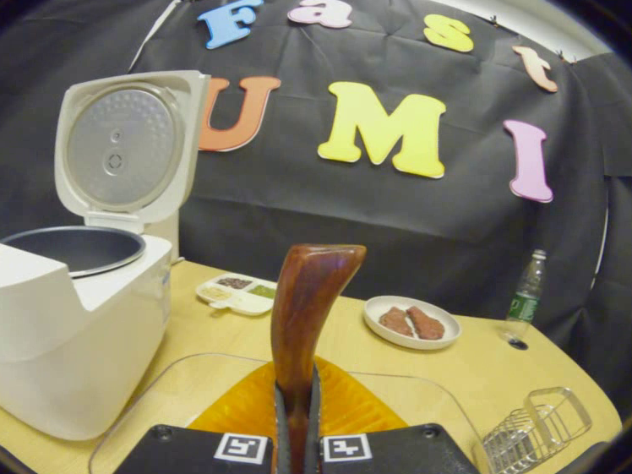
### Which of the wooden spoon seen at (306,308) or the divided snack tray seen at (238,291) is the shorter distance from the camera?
The wooden spoon

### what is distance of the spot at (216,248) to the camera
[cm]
72.6 centimeters

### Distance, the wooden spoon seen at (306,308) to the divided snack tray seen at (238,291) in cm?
46.5 centimeters

